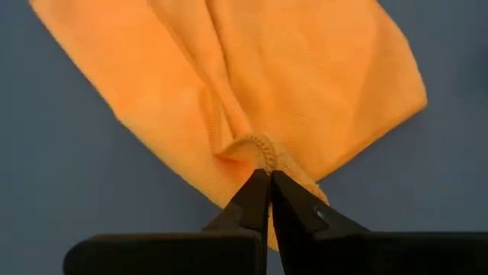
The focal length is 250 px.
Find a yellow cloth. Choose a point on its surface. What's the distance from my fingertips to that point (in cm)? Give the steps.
Where the fingertips would meet: at (269, 183), depth ≈ 11.0 cm
Yellow cloth: at (249, 84), depth ≈ 20.8 cm
Forward = object depth - fingertip depth = 20.8 - 11.0 = 9.8 cm
Right of the fingertips ≈ -0.7 cm
Down from the fingertips ≈ -6.6 cm
Straight-line distance = √(forward² + right² + down²) = √(9.8² + (-0.7)² + (-6.6)²) = 11.8 cm
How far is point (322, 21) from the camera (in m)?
0.225
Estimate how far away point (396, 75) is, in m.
0.210
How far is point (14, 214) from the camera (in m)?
0.186
